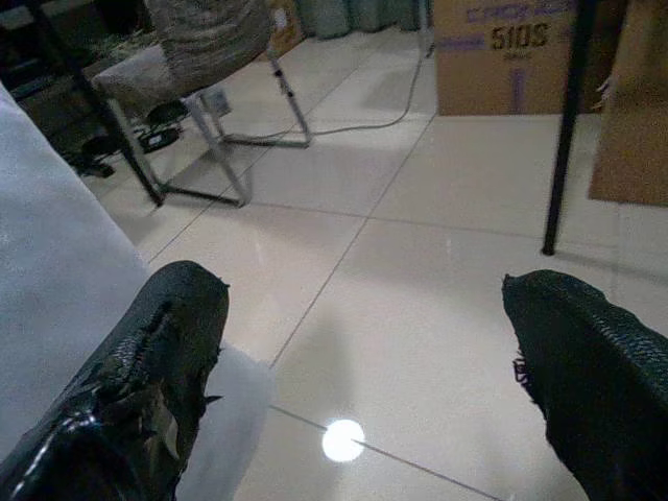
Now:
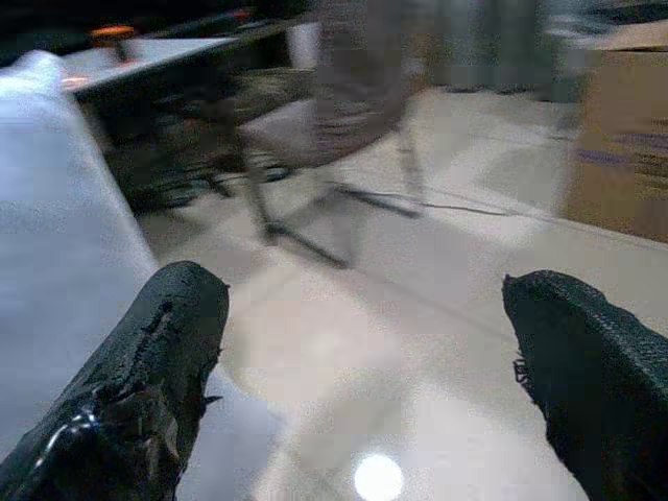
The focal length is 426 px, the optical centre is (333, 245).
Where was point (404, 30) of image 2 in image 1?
out of view
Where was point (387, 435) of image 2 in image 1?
[309, 335]
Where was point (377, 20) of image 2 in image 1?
out of view
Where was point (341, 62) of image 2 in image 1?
out of view
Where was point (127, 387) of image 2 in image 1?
on the gripper
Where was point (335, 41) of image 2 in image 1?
out of view
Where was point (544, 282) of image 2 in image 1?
on the gripper
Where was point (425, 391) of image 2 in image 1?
[339, 286]
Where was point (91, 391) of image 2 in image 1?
on the gripper
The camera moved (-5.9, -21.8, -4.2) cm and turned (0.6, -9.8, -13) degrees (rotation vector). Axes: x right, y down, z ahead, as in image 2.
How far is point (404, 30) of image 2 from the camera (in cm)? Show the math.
Match in image 1: out of view, so can't triangulate
Estimated depth ≈ 106.7 cm
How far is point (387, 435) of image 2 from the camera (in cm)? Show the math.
Match in image 1: (309, 335)
Lens distortion: small
Corrected for the turn = (309, 335) rotated by (-0.6, 9.8, 13) degrees = (361, 340)
Parallax in y = 340 − 435 = -95 px
Pixels from centre = 340 − 245 = 95 px
Depth = (focal length × move down − pixels from centre × move ahead) / parallax = (426 × (-21.8) − 95 × (-4.2)) / (-95) = (-9286.8 − (-399)) / (-95) = -8887.8 / (-95) = 93.6 cm
